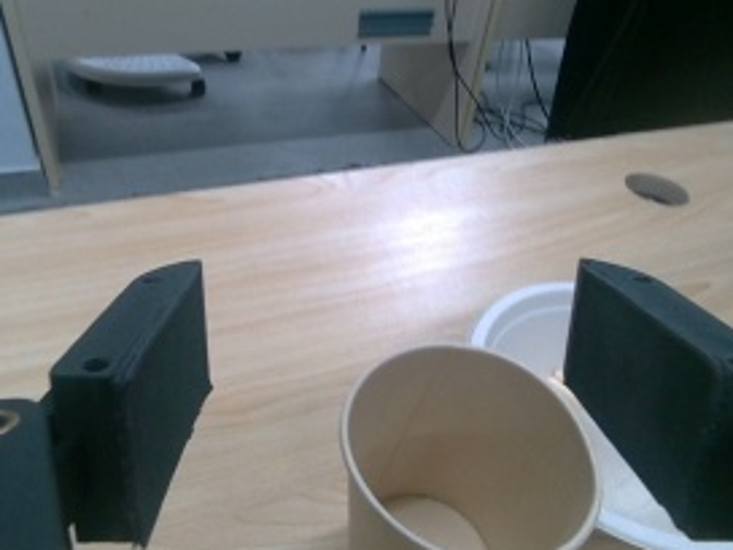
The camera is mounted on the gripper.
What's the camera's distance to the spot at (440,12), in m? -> 1.54
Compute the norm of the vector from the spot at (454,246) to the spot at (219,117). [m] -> 1.61
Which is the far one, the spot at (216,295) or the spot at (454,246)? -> spot at (454,246)
